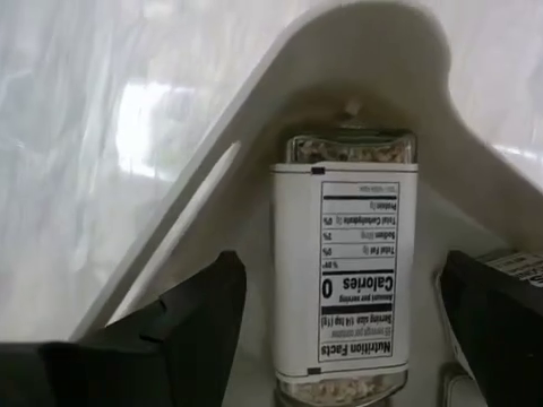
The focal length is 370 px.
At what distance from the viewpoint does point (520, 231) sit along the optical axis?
5.09 inches

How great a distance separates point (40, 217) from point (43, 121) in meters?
0.032

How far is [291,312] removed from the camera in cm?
9.4

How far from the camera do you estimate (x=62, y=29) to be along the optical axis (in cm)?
12.3

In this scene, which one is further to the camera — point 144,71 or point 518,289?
point 144,71

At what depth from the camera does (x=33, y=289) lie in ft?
0.443

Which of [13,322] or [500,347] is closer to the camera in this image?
[500,347]

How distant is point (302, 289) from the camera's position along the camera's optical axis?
0.093 metres

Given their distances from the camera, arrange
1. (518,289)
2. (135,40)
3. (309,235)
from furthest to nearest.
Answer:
(135,40) > (309,235) > (518,289)

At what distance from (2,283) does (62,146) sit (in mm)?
52

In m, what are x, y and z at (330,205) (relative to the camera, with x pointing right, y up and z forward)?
(0.015, 0.000, 0.091)

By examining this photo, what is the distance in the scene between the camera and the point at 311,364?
9.3 centimetres

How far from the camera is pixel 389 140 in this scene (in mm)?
92

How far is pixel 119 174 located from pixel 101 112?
0.069ft

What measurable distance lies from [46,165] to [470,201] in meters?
0.149

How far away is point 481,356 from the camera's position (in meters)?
0.080

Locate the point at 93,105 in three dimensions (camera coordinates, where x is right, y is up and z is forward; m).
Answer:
(-0.058, 0.032, 0.126)

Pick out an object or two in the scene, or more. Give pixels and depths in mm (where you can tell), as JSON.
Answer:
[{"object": "white tray", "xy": [317, 68]}, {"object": "jar", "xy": [346, 282], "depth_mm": 92}]
